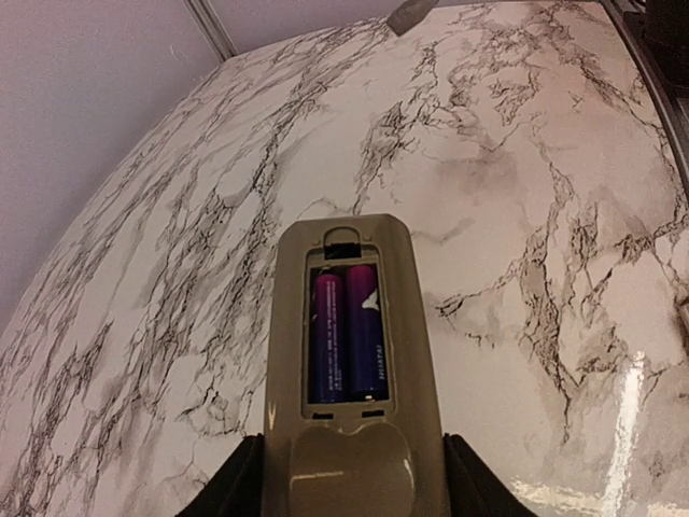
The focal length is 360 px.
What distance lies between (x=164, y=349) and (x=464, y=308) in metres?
0.188

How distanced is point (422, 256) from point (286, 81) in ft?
1.151

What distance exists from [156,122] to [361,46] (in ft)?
1.372

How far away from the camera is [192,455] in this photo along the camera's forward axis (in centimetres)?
16.3

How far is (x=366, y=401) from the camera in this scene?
0.291 ft

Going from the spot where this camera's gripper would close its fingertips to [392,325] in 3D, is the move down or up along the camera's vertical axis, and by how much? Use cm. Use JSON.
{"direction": "up", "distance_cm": 3.6}

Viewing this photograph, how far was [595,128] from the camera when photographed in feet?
0.644

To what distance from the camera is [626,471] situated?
0.310ft

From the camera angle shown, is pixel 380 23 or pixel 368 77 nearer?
pixel 368 77

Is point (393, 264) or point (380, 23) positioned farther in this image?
point (380, 23)

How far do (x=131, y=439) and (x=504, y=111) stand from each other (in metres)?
0.339

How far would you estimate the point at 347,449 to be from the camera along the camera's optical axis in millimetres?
80

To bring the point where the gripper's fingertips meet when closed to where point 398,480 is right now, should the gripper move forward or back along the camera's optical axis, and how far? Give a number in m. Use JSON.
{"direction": "back", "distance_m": 0.019}

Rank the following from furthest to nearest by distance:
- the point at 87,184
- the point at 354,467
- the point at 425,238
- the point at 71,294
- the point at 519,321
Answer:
the point at 87,184, the point at 71,294, the point at 425,238, the point at 519,321, the point at 354,467

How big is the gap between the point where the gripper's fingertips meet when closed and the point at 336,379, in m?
0.024

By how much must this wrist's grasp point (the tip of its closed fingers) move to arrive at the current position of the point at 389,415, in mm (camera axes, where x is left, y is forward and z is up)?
(-8, -7, 16)

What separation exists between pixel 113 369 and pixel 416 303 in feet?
0.776

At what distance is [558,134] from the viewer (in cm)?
20.5

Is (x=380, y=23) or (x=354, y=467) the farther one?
(x=380, y=23)

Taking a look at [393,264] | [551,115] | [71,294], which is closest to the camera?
[393,264]

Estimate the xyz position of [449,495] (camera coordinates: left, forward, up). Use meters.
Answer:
(-0.026, 0.080, -0.060)

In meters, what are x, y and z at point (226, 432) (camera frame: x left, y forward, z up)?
(0.063, 0.165, -0.085)

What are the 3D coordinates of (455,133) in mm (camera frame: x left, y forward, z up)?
(-74, 240, 95)

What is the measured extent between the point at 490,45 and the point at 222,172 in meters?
0.302

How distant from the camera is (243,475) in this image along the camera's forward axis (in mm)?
73

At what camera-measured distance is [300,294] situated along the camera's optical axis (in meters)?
0.110

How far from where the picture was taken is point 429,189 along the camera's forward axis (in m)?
0.216
